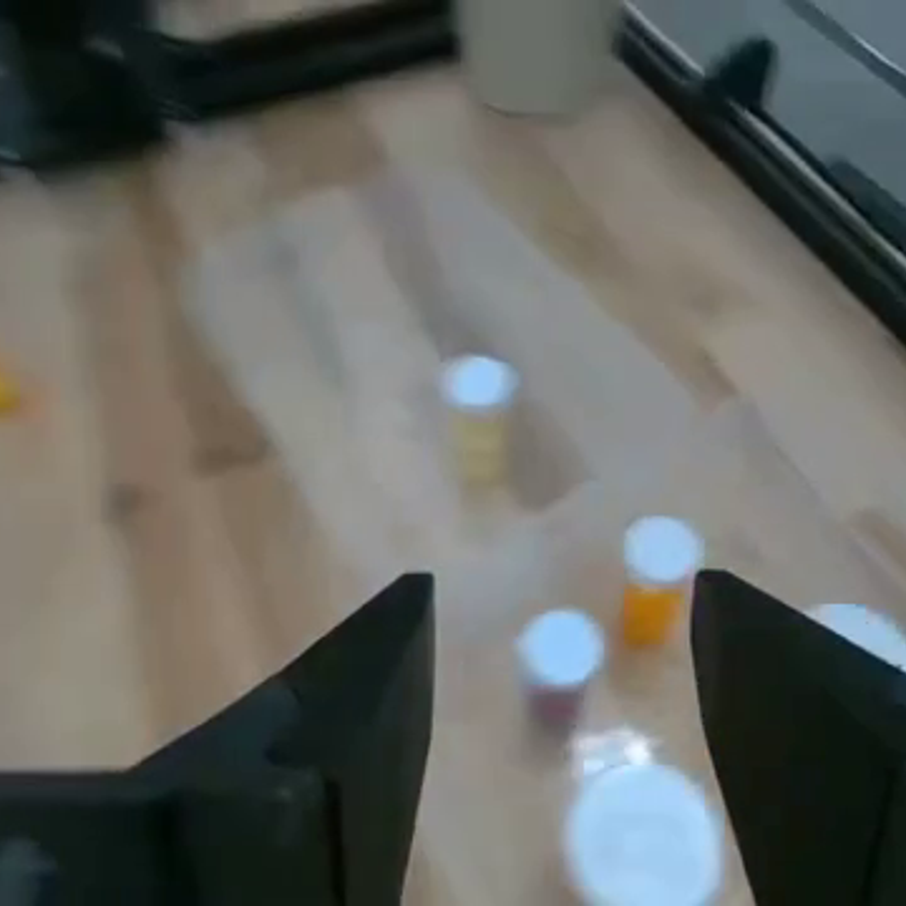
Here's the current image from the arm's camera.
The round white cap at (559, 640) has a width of 0.028 m.
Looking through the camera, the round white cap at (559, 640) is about 0.277 m away.
